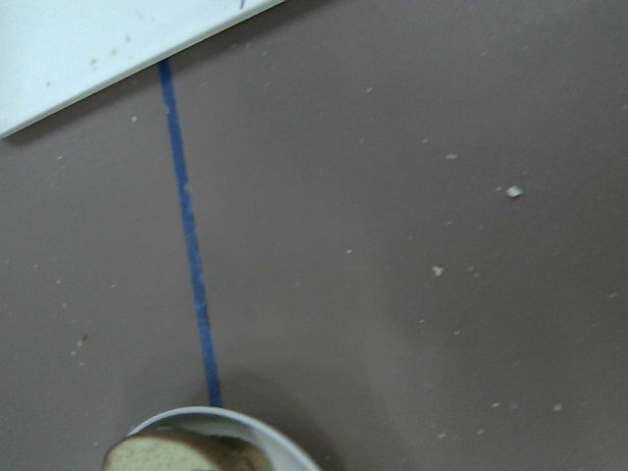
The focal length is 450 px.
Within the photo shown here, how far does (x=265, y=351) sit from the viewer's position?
295mm

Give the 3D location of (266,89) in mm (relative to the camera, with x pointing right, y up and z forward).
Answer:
(-32, 95, 300)

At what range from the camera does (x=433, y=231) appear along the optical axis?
25.9 centimetres

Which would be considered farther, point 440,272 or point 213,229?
point 213,229

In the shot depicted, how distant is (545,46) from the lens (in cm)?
24.1

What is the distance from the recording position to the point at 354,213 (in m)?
0.276

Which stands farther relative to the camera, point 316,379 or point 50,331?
point 50,331

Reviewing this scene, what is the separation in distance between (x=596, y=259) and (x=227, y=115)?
238 mm

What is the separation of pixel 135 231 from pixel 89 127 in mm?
95

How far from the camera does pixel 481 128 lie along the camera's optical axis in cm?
25.1

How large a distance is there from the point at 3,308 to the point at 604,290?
17.45 inches

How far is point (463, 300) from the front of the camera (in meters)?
0.252

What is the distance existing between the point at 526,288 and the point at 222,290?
0.188 m

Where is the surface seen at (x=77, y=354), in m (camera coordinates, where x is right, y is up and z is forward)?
(-0.186, -0.094, 0.354)

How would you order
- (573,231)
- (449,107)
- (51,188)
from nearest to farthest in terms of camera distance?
(573,231) < (449,107) < (51,188)

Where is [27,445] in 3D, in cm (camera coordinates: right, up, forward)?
(-23.6, -17.4, 37.1)

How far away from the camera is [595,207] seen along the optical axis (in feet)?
0.758

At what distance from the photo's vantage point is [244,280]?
0.302 metres

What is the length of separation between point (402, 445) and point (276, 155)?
0.631 ft

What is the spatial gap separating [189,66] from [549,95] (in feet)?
0.766

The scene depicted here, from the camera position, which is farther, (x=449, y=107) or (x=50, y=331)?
(x=50, y=331)

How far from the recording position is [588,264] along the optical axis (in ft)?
0.760

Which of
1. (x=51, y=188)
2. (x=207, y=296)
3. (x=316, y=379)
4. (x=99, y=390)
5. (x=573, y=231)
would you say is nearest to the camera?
(x=573, y=231)
